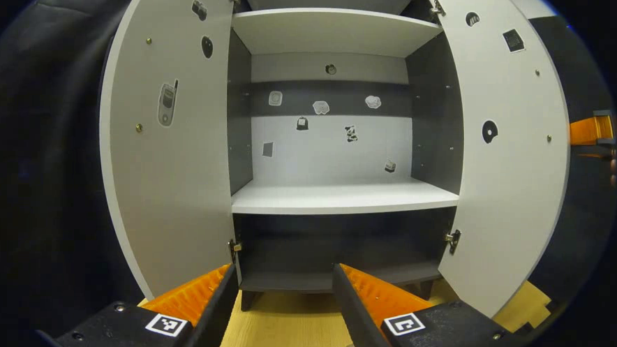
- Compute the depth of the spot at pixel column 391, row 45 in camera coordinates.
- 508 mm or so.
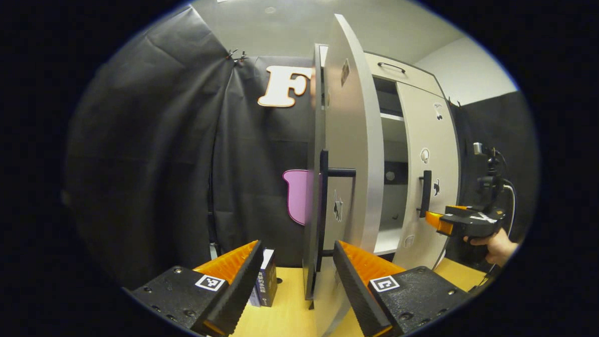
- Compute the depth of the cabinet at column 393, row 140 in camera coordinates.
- 636 mm or so.
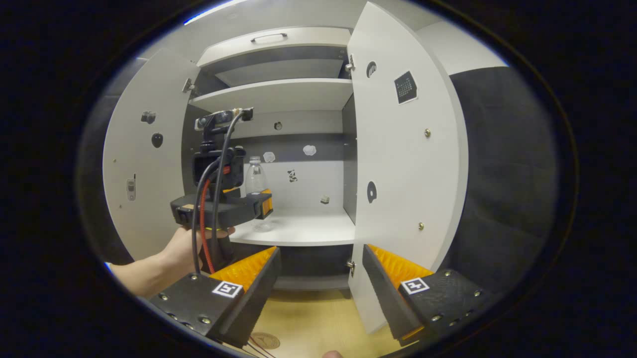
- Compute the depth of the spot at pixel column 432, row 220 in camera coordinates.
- 117 mm or so.
